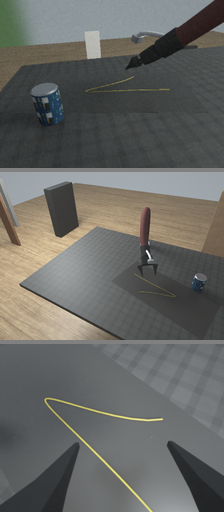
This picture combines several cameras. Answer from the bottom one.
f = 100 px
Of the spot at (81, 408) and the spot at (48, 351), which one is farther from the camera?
the spot at (48, 351)

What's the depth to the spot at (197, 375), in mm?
223 millimetres

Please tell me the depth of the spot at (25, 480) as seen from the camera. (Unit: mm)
178 millimetres

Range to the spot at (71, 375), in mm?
243 millimetres

